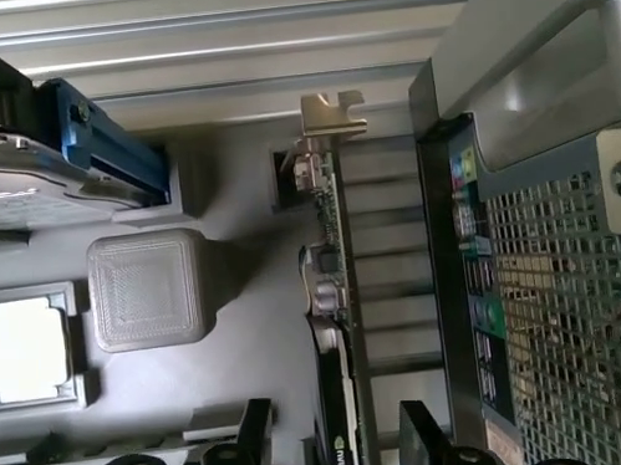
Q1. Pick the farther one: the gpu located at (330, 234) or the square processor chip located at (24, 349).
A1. the square processor chip

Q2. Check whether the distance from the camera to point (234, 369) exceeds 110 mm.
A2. yes

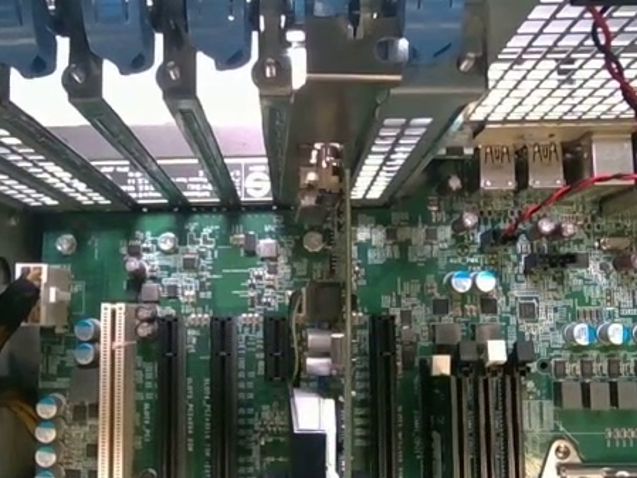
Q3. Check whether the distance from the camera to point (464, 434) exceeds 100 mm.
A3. yes

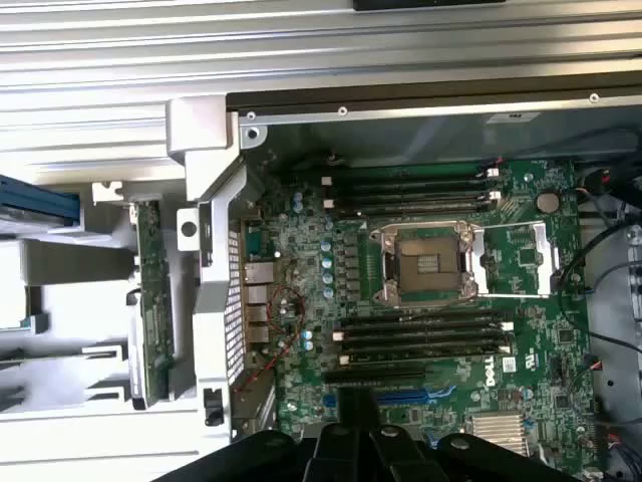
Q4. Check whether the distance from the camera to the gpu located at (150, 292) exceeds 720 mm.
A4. no

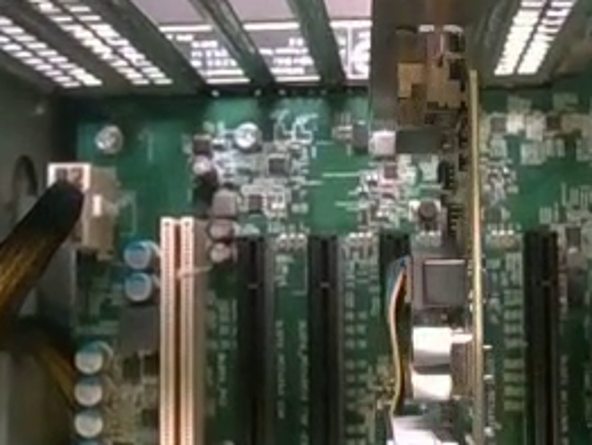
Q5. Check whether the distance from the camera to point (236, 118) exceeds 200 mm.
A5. yes

